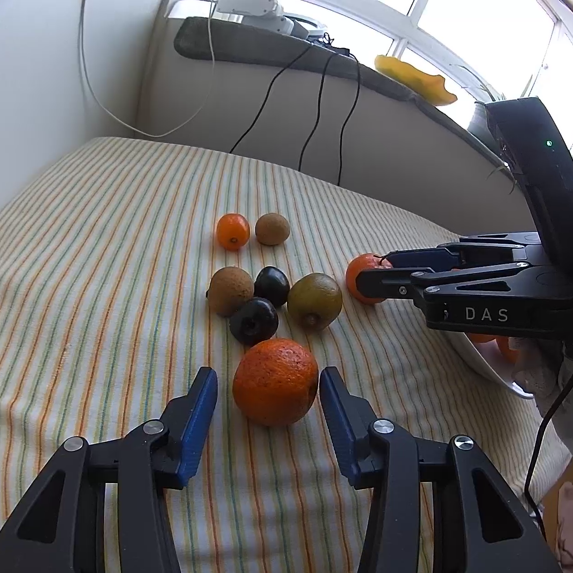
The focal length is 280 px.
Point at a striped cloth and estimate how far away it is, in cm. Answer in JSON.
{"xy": [73, 320], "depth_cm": 11.9}
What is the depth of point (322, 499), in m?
0.099
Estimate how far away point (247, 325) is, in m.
0.134
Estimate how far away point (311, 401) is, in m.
0.109
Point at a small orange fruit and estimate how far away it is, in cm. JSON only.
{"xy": [275, 377], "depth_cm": 10.2}
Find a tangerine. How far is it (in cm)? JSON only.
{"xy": [366, 261], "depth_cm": 18.8}
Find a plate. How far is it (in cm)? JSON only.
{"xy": [482, 361], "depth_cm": 14.5}
